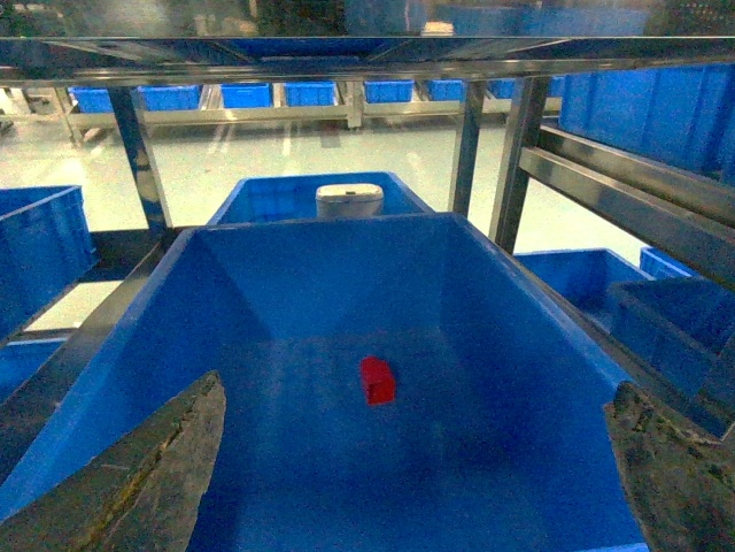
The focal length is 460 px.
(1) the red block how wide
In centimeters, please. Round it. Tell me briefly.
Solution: 4 cm
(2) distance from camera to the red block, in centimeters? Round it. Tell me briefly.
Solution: I'd estimate 52 cm.
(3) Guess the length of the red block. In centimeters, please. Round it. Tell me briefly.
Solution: around 6 cm
